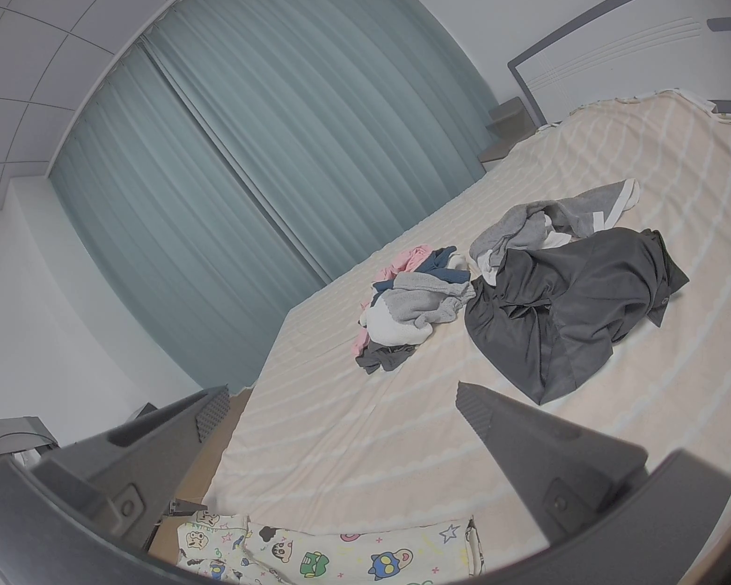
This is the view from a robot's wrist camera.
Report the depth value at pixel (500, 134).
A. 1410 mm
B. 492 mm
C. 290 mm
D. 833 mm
A.
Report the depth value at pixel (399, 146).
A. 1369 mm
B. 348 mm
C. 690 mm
A.
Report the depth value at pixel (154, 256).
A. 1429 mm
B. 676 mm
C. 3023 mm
A.
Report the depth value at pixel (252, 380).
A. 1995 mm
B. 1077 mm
A.
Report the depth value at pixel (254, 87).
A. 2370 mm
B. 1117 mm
B.
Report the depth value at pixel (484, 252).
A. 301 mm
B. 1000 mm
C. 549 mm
C.
